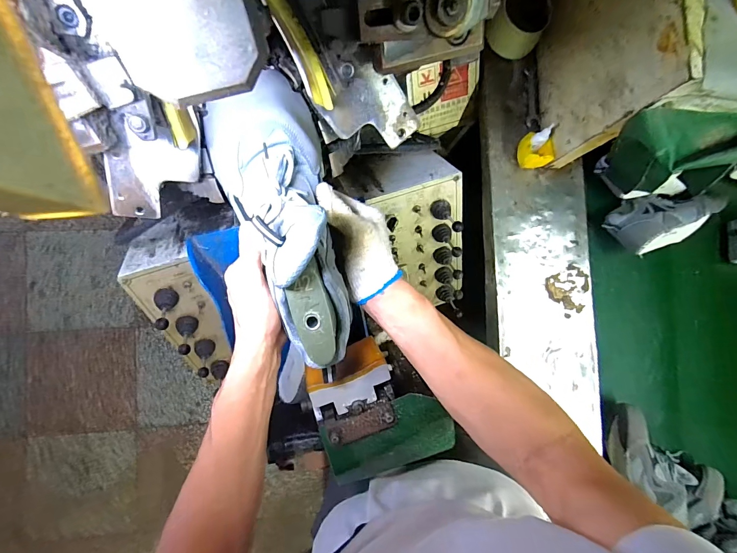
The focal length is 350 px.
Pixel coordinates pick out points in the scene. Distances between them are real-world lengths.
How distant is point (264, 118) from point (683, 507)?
1.10m

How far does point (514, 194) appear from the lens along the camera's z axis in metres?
0.81

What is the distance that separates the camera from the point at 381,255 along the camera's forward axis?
38.4cm

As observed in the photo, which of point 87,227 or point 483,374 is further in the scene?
point 87,227

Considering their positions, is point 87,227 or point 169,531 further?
point 87,227

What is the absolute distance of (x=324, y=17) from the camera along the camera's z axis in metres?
0.27

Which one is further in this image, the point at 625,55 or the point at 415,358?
the point at 625,55

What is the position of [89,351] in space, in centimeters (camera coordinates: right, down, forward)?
(-107.4, 28.8, 135.8)

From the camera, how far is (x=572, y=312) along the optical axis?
811 millimetres

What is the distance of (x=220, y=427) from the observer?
0.35m

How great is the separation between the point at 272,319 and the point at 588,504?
0.32 metres

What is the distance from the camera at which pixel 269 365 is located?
375 millimetres

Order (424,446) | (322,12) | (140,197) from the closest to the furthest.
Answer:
(322,12) < (140,197) < (424,446)

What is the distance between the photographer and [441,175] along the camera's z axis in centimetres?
69.3

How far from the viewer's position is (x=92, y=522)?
1.39 m

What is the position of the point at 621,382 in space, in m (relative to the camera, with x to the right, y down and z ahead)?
(0.625, 0.263, 0.872)

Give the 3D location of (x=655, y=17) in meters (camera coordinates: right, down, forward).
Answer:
(0.431, -0.390, 0.530)

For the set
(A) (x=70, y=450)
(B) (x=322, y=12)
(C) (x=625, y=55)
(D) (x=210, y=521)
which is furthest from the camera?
(A) (x=70, y=450)

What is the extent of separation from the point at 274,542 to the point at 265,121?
1789 mm

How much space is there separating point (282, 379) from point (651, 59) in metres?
0.83

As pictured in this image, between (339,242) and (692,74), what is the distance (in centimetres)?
54.9

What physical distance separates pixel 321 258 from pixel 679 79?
1.880ft

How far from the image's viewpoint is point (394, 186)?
26.89 inches
